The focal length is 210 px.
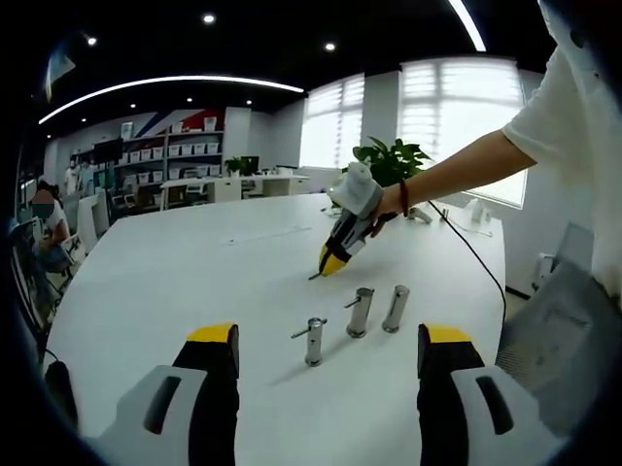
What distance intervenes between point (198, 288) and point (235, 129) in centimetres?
544.2

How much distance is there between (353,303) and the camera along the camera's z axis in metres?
0.216

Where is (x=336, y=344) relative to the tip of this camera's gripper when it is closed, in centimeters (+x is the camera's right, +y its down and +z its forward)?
(1.1, 7.1, 10.9)

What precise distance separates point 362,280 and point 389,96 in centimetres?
297.5

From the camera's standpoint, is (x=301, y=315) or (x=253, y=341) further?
(x=301, y=315)

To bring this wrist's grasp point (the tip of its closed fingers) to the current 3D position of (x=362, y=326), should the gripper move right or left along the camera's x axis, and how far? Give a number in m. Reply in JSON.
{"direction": "right", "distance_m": 0.044}

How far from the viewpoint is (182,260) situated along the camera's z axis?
37.3 cm

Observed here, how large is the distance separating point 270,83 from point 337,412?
4.486 m

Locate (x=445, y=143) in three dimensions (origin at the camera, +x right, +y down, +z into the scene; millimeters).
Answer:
(1436, -1109, 1948)

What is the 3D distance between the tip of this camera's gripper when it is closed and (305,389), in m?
0.105

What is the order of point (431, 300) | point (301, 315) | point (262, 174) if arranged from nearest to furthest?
point (301, 315), point (431, 300), point (262, 174)

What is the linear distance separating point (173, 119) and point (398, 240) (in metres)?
5.654

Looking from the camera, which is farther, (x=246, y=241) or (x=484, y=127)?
(x=484, y=127)

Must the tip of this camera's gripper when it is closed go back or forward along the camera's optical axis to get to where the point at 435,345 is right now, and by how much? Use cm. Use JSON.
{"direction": "back", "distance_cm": 3.9}

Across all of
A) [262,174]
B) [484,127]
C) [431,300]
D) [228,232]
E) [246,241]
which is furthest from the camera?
[262,174]

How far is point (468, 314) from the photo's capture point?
0.878ft

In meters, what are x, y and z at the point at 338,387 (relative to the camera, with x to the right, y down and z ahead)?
(0.014, 0.151, 0.165)

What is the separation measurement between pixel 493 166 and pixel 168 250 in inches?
27.03

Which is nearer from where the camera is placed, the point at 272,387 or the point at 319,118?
the point at 272,387

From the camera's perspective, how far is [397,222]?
810 millimetres

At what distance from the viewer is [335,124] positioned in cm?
334.4

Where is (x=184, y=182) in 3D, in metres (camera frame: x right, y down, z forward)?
(-2.083, -0.811, 2.458)

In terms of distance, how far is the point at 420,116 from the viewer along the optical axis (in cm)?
210.8

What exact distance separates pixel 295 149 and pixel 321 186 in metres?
1.257

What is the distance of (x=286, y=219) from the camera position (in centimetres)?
73.0

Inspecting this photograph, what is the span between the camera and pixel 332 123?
11.149 feet

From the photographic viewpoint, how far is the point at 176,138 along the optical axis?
3.524m
